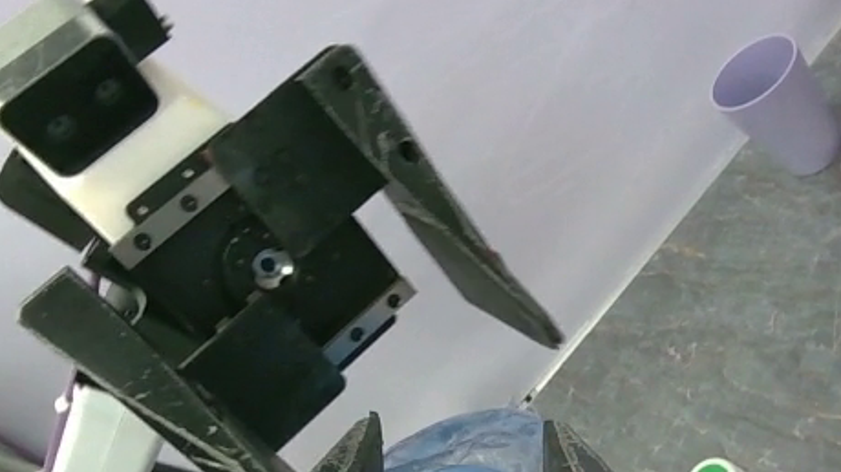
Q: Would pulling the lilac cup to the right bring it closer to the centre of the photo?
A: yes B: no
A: B
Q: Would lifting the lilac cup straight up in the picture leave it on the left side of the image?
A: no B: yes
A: A
